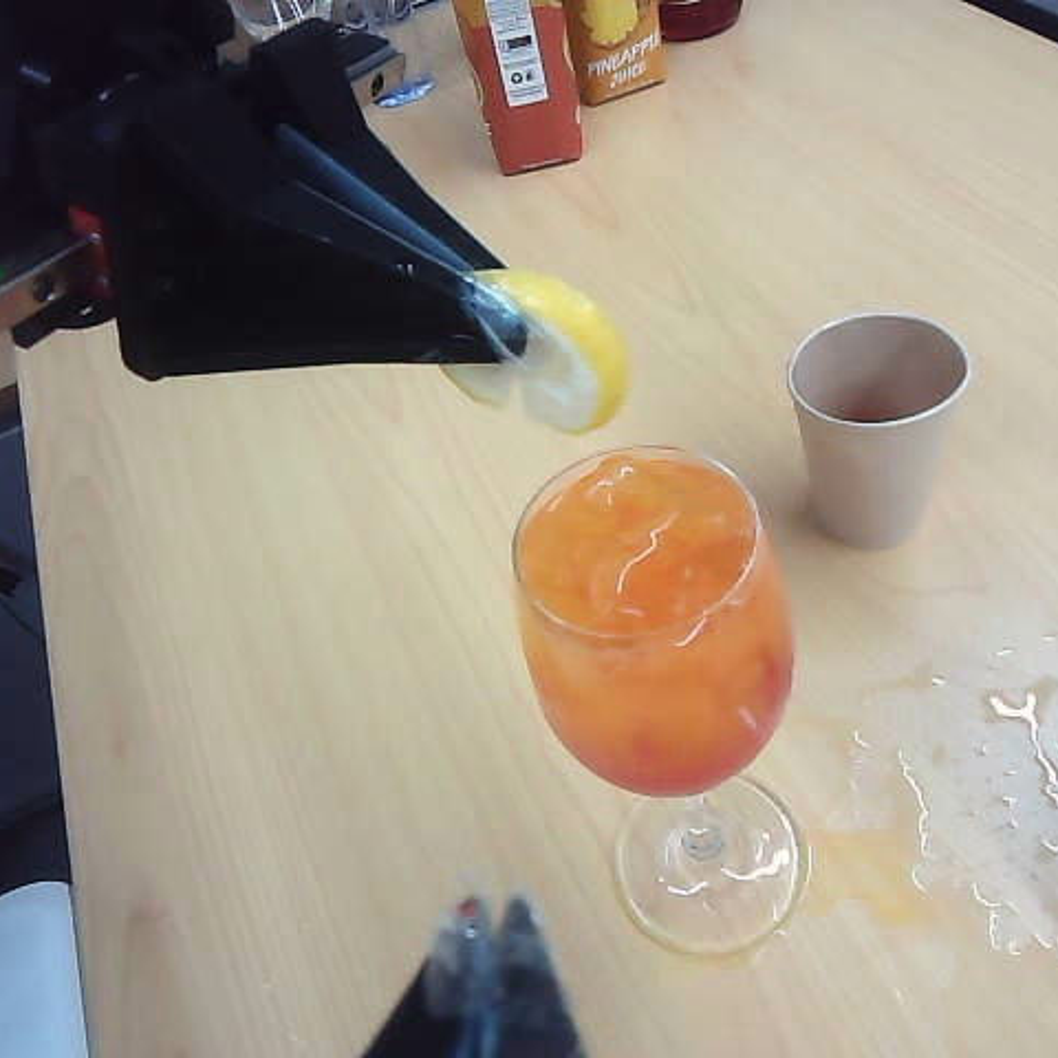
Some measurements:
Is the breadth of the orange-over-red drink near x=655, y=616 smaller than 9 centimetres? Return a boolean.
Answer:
true
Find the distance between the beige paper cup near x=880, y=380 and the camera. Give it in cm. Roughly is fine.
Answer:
Roughly 47 centimetres from the viewpoint.
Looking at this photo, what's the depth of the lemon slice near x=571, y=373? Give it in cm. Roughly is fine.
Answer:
Close to 22 centimetres.
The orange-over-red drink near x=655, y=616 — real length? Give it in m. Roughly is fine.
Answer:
Best guess, 0.10 metres.
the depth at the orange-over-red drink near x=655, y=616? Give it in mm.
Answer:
242 millimetres from the camera.
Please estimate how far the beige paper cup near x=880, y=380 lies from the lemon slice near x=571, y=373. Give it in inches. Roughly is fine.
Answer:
I'd say 12 inches.
